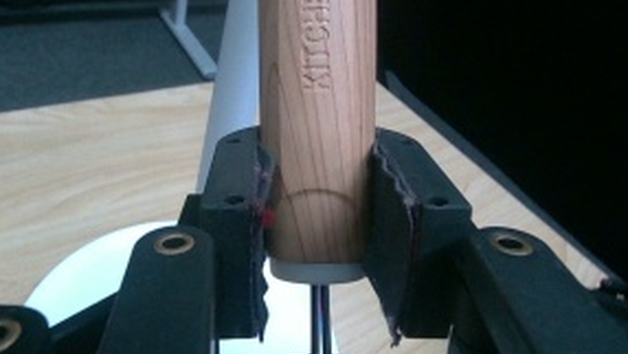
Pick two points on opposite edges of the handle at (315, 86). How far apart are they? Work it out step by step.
Actual size ≈ 2.3 cm
Edge pixels: (262, 86), (374, 86)
Size in the image = 374 − 262 = 112 px
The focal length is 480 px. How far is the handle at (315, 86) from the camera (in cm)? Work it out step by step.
Depth = focal length × actual size ÷ size in the image = 480 × 2.3 ÷ 112 = 9.9 cm
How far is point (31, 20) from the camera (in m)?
1.65
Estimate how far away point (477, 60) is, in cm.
127.9
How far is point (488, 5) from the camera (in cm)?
122.6
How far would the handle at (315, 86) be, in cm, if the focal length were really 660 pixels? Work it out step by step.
Depth = focal length × actual size ÷ size in the image = 660 × 2.3 ÷ 112 = 13.6 cm
